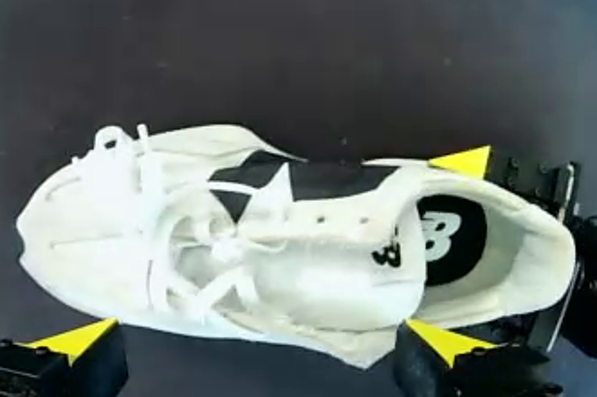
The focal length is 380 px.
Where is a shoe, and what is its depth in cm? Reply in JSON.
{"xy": [285, 246], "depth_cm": 14.7}
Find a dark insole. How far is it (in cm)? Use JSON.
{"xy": [455, 240], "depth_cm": 20.3}
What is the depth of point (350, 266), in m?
0.146
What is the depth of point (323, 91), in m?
0.234
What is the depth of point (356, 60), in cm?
23.4
